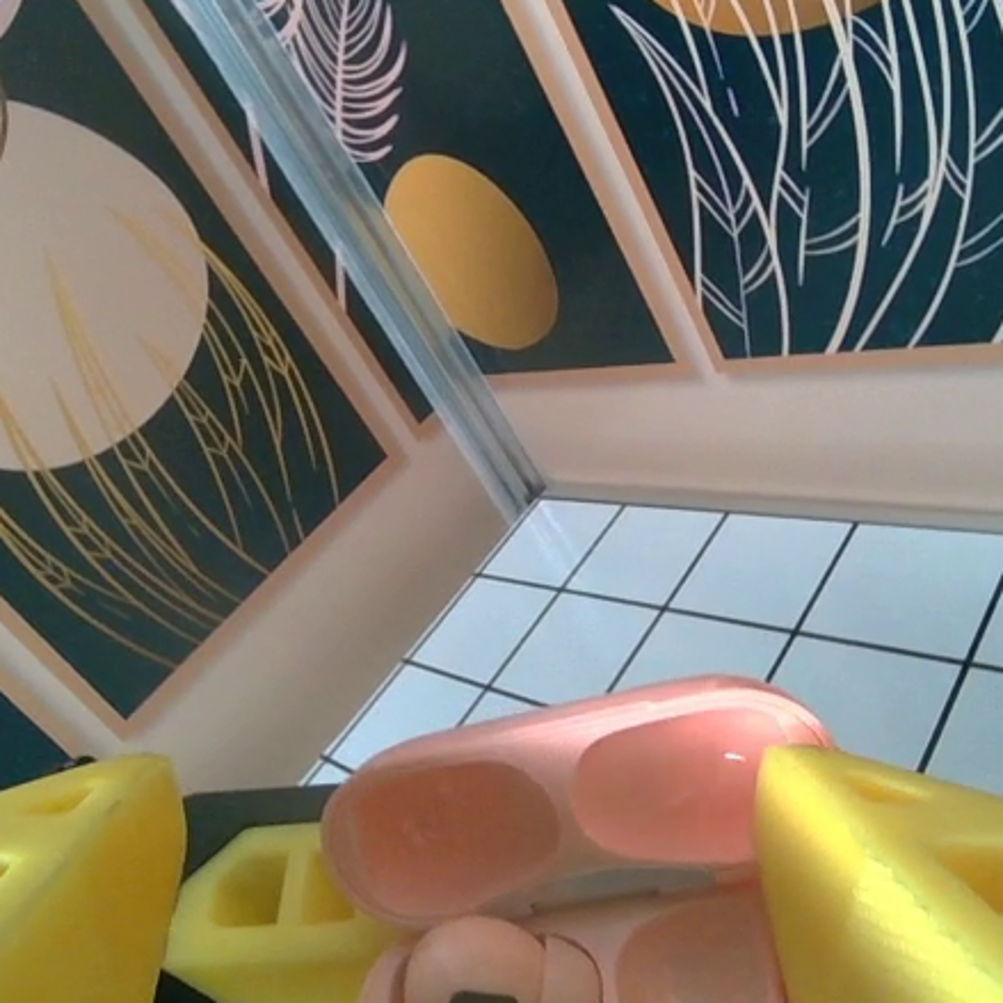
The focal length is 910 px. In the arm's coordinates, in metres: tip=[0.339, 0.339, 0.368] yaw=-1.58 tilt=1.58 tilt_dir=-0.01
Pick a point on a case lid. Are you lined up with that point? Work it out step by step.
Case lid: at (597, 798)
Spot straight below the gripper: (569, 931)
Gap right in the picture ≈ 0.009 m
Gap up in the picture ≈ 0.007 m
Picture right, in the arm's axes = (cos(yaw), sin(yaw)) = (cos(-1.58), sin(-1.58)) = (-0.009, -1.000)
Picture up, in the arm's axes = (-sin(yaw), cos(yaw)) = (1.000, -0.009)
Move = gap right × picture right + gap up × picture up = 0.009 × (-0.009, -1.000) + 0.007 × (1.000, -0.009) = (0.007, -0.009) m
New position = tip + move = (0.339, 0.339) + (0.007, -0.009) = (0.346, 0.330) m
Length of the move = √(0.007² + (-0.009)²) = 0.011 m
Lined up (within 0.02 m)? 0.011 < 0.02, so yes
